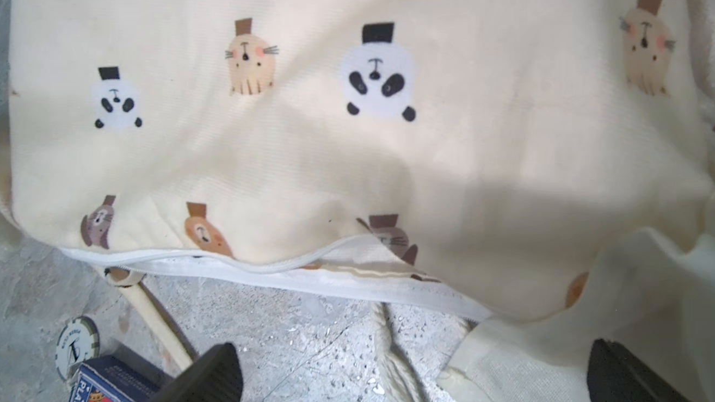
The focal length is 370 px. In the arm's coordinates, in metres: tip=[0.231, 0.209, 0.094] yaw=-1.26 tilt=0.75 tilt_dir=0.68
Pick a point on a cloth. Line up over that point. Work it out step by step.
Cloth: at (330, 41)
Spot straight below the gripper: (452, 319)
Offset right in the picture ≈ -0.036 m
Offset up in the picture ≈ 0.102 m
Picture right, in the arm's axes = (cos(yaw), sin(yaw)) = (cos(-1.26), sin(-1.26)) = (0.306, -0.952)
Picture up, in the arm's axes = (-sin(yaw), cos(yaw)) = (0.952, 0.306)
Move = offset right × picture right + offset up × picture up = -0.036 × (0.306, -0.952) + 0.102 × (0.952, 0.306) = (0.086, 0.065) m
Target = tip + move = (0.231, 0.209) + (0.086, 0.065) = (0.317, 0.274) m
Distance to move = √(0.086² + 0.065²) = 0.108 m
Already lined up (within 0.02 m)? 0.108 ≥ 0.02, so no
